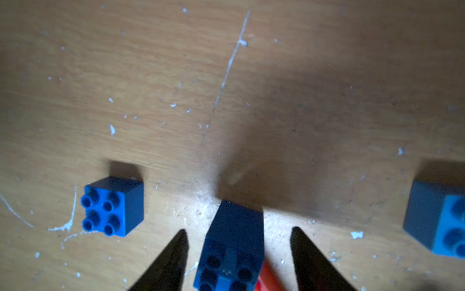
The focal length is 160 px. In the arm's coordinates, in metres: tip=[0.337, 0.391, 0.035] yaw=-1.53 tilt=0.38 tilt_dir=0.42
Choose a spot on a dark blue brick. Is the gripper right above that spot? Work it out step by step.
Dark blue brick: pixel (233, 242)
Going straight down, the gripper lands at: (236, 237)
Gap right in the picture ≈ -0.001 m
Gap up in the picture ≈ 0.004 m
Picture right, in the arm's axes = (cos(yaw), sin(yaw)) = (cos(-1.53), sin(-1.53)) = (0.041, -0.999)
Picture up, in the arm's axes = (-sin(yaw), cos(yaw)) = (0.999, 0.041)
Move = gap right * picture right + gap up * picture up = -0.001 * (0.041, -0.999) + 0.004 * (0.999, 0.041) = (0.004, 0.001) m
Target = tip + move = (0.337, 0.391) + (0.004, 0.001) = (0.341, 0.392) m
Distance to move = sqrt(0.004^2 + 0.001^2) = 0.004 m
Lined up (within 0.02 m)? 0.004 < 0.02, so yes
